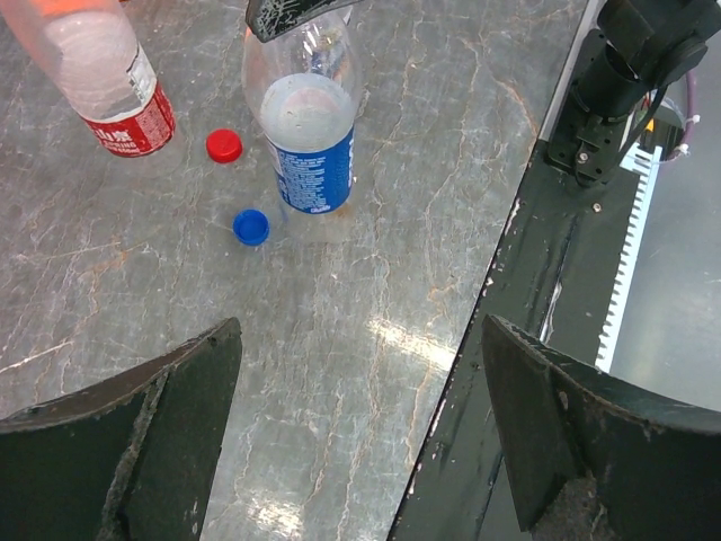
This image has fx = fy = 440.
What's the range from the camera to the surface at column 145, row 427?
8.5 cm.
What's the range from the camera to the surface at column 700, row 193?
45.4 cm.
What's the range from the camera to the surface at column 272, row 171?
41.7 cm.
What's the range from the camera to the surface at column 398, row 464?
34.5 cm.
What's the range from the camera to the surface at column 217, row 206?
40.0 cm.
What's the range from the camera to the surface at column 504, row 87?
47.7 cm.
